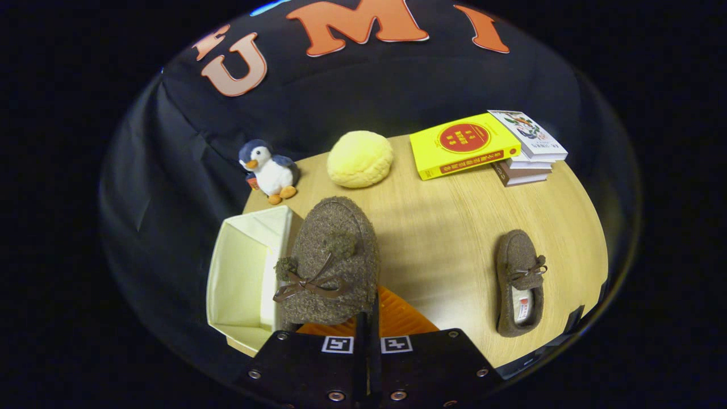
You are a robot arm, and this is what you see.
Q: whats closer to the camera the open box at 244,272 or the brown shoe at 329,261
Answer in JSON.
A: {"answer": "brown shoe"}
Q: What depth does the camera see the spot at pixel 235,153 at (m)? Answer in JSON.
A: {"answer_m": 0.731}
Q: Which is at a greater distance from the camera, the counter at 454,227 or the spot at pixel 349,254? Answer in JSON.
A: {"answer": "counter at 454,227"}
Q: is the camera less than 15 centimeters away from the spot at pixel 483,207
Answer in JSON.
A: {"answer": false}
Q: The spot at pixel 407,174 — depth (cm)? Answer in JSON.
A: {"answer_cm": 46.9}
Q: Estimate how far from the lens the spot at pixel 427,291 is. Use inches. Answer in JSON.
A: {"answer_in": 12.1}
